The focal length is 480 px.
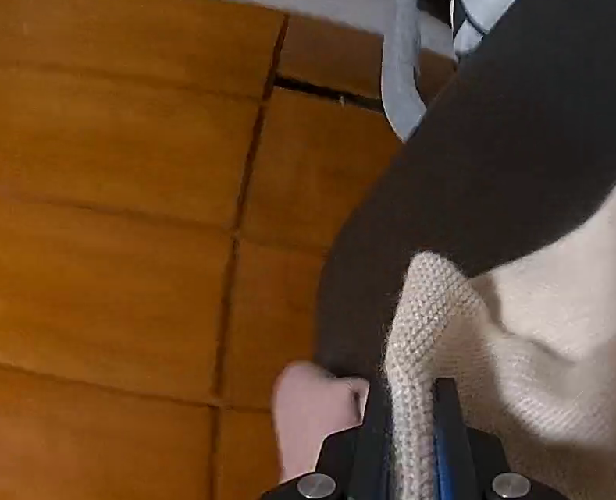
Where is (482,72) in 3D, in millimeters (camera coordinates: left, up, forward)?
(-146, 157, 378)

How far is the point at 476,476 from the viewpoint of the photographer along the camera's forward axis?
0.260 ft

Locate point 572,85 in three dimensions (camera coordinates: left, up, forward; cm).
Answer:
(-16.0, 10.5, 25.4)

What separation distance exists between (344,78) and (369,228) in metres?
0.83

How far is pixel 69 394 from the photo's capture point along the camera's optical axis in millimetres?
931

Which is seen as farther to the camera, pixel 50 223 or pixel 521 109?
pixel 50 223

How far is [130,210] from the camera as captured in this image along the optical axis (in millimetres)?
1079

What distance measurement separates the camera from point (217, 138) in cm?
118.0

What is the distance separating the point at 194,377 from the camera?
3.286ft

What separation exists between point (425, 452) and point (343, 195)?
1.12 metres

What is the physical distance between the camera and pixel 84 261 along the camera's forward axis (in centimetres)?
102.2

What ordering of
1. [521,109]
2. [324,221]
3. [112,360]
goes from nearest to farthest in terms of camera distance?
1. [521,109]
2. [112,360]
3. [324,221]

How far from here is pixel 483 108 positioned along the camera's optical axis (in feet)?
1.21

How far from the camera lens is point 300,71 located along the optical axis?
4.261 ft

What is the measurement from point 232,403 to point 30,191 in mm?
700

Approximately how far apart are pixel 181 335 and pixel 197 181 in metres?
0.36

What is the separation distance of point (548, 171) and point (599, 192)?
2.00 inches

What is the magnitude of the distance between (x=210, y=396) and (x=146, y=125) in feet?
2.20

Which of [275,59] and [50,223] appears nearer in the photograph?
[50,223]

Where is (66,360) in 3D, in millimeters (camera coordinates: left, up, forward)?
(544, -233, 951)

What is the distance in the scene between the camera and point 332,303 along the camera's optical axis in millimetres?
756

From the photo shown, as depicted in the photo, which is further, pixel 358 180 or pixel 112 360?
pixel 358 180

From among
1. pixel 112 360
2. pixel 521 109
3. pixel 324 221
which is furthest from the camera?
pixel 324 221
